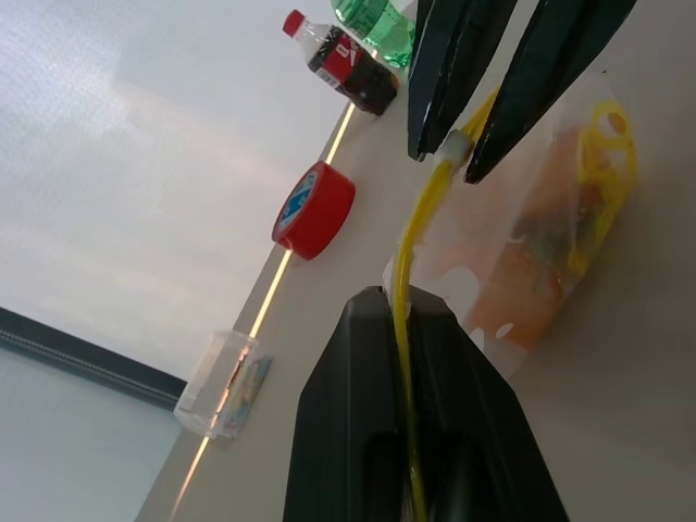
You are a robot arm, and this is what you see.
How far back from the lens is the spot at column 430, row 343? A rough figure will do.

about 0.07 m

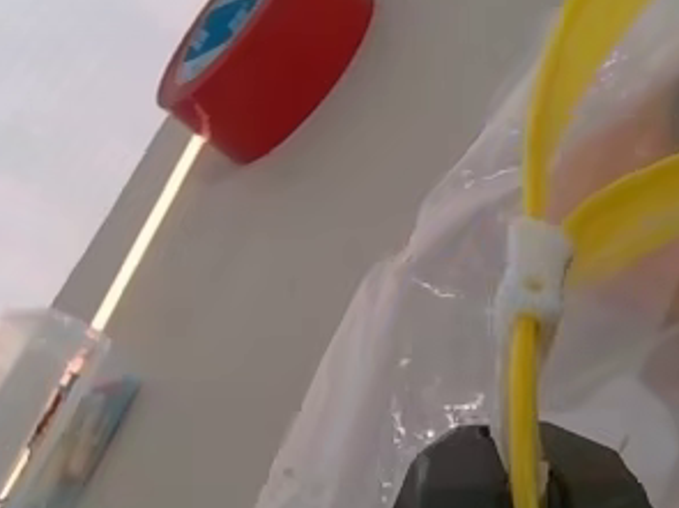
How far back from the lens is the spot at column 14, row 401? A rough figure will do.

about 0.42 m

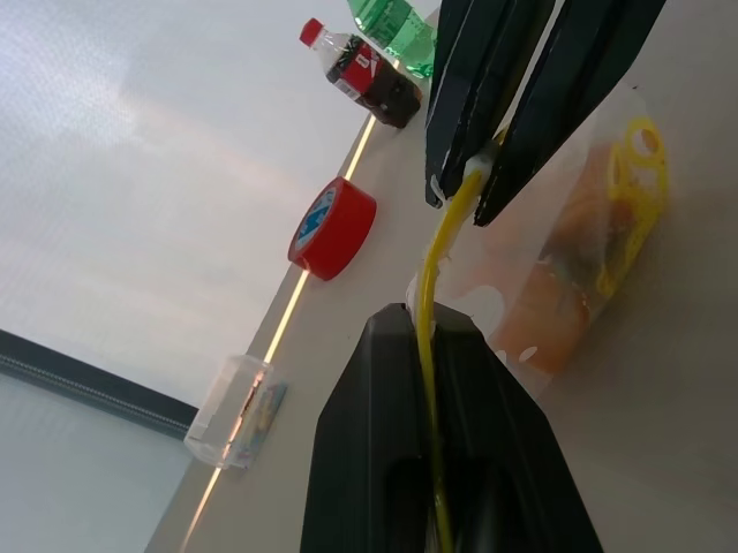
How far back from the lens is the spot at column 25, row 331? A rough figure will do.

about 0.68 m

